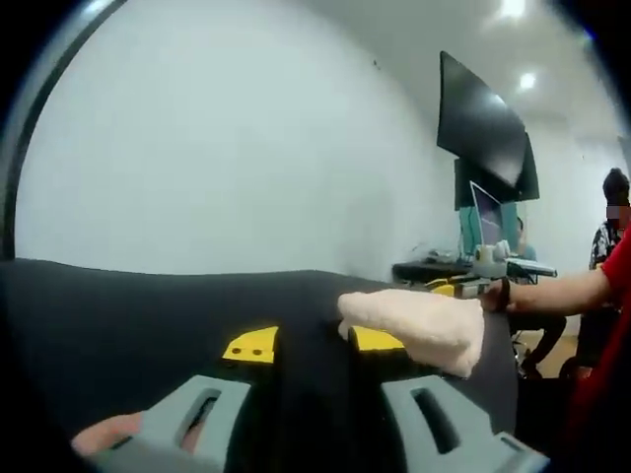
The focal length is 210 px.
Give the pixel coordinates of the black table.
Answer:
(128,306)

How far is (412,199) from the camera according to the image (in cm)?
138.9

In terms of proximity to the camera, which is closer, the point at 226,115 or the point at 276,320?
the point at 276,320

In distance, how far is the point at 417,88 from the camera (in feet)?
4.860

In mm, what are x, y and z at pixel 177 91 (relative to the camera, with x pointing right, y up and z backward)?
(-445, 459, -414)

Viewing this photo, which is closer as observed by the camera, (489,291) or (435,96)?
(489,291)

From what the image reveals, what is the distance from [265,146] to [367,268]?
0.789 m

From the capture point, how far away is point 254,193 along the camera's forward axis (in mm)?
657

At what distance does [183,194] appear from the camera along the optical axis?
19.58 inches

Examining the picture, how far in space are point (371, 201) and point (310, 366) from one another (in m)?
0.993

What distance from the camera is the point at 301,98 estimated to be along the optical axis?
0.739m

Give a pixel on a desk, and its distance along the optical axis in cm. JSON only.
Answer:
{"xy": [434, 268], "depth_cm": 113.7}

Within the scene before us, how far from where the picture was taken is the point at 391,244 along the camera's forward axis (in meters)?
1.242

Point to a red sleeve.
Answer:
(616, 286)

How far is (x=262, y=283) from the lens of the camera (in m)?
0.538

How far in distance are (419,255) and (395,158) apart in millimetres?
772

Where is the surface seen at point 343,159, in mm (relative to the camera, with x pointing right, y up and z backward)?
(108, 370, -928)

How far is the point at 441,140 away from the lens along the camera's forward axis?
1.541 ft

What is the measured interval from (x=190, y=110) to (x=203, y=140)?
117mm

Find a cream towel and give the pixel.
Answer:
[414, 325]

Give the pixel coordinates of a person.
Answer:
[616, 207]

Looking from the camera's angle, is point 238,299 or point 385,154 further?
point 385,154

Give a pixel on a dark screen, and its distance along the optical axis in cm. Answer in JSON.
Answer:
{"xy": [483, 128], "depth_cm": 47.9}
